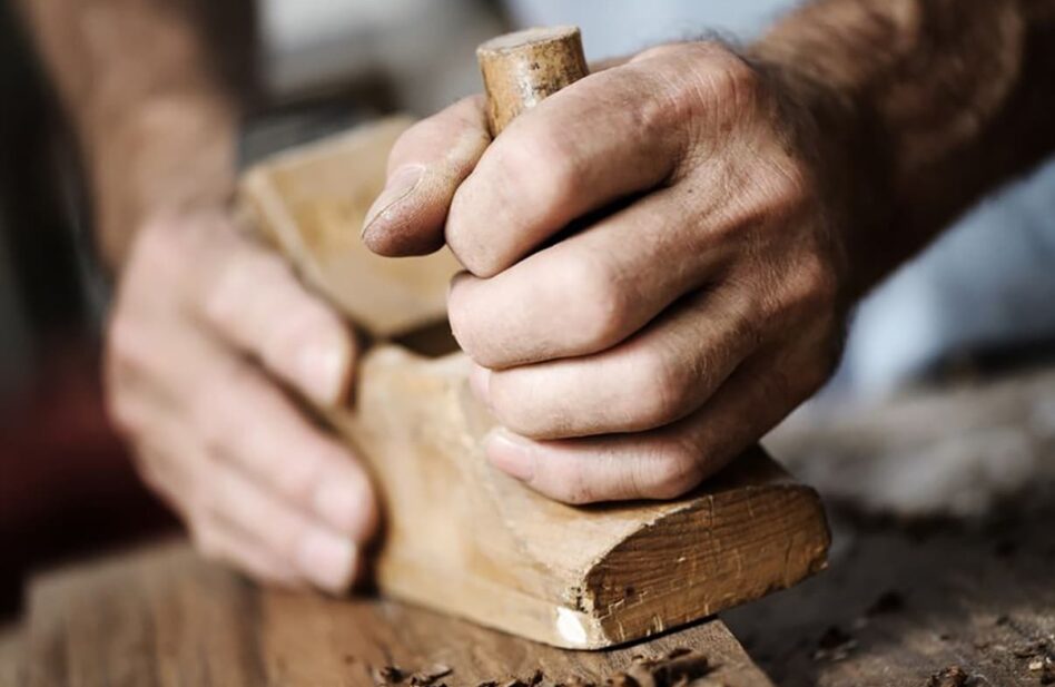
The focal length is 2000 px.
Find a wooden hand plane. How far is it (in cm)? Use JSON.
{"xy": [445, 429], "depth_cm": 57.5}
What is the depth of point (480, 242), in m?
0.51
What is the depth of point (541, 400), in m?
0.51
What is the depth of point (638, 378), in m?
0.50
